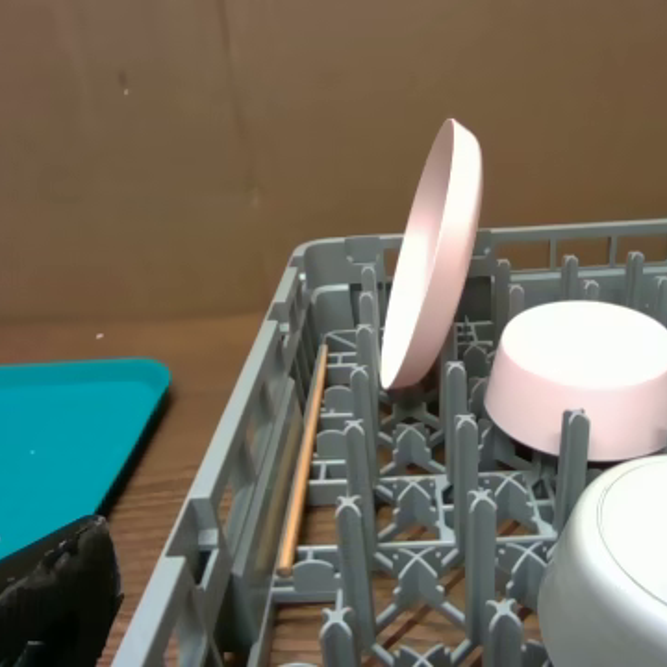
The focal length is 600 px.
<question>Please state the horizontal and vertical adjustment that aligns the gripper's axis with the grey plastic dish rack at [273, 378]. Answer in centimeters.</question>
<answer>Left: 7 centimeters, down: 9 centimeters.</answer>
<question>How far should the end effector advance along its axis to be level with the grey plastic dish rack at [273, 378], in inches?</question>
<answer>About 9 inches.</answer>
